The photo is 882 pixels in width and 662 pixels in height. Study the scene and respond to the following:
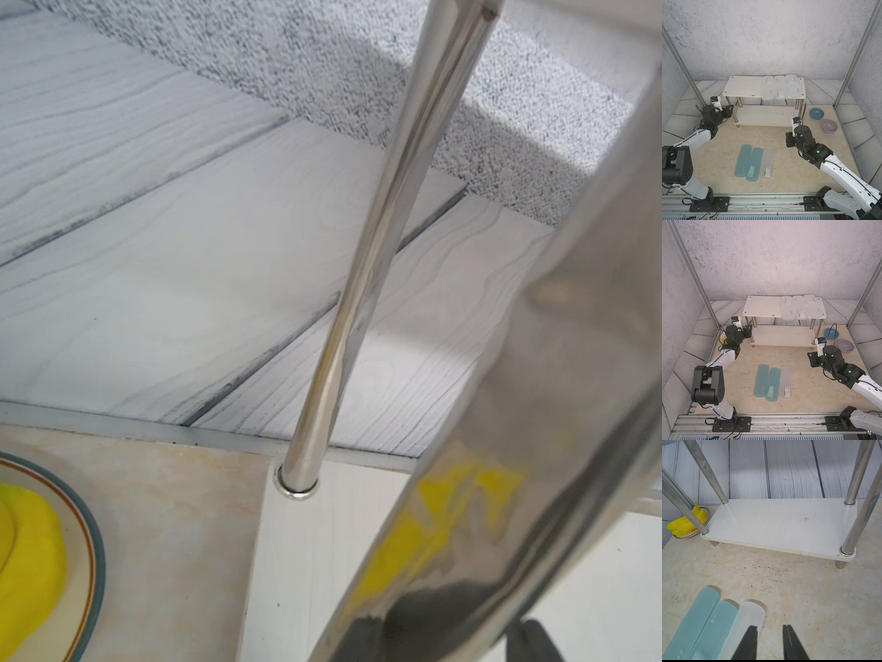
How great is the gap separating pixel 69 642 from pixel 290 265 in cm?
23.6

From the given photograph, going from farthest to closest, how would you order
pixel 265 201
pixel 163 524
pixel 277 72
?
pixel 163 524 > pixel 265 201 > pixel 277 72

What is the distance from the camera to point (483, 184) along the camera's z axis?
0.308 m

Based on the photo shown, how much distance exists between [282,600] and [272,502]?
0.058 meters

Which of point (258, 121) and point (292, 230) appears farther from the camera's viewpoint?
point (292, 230)

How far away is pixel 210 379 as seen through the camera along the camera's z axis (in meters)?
0.385

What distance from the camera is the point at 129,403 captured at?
396 millimetres

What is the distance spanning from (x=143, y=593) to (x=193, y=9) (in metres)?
0.308

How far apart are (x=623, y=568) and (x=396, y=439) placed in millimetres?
231

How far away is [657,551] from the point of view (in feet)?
1.122

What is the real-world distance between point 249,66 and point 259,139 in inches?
1.33

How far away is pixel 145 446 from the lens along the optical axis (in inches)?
14.66

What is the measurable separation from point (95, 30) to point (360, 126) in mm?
134

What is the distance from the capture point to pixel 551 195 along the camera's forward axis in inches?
12.23

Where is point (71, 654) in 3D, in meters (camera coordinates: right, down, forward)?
(-0.130, 0.157, 0.253)

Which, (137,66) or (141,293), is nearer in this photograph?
(137,66)

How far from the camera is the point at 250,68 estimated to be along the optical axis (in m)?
0.275

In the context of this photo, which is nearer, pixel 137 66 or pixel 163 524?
pixel 137 66

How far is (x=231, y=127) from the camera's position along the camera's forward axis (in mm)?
289

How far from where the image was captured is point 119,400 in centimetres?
39.3

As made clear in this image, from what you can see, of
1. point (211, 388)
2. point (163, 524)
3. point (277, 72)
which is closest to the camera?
point (277, 72)

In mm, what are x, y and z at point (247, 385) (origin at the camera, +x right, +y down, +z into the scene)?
(-63, 45, 389)

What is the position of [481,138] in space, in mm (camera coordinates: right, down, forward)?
(99, -116, 288)
